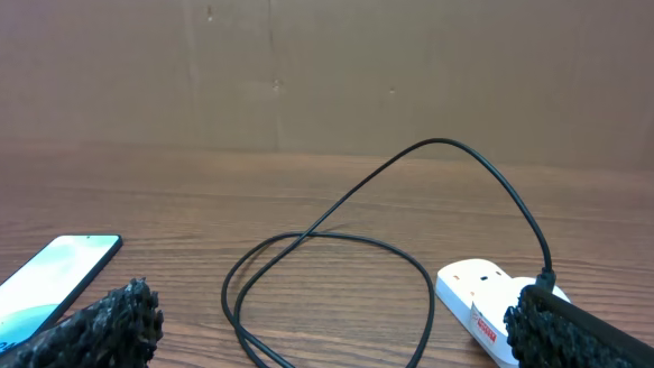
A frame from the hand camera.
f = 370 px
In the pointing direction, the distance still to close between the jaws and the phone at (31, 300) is 0.17 m.
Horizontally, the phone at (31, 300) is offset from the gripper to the left.
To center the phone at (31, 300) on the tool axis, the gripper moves 0.28 m to the left and 0.17 m down.
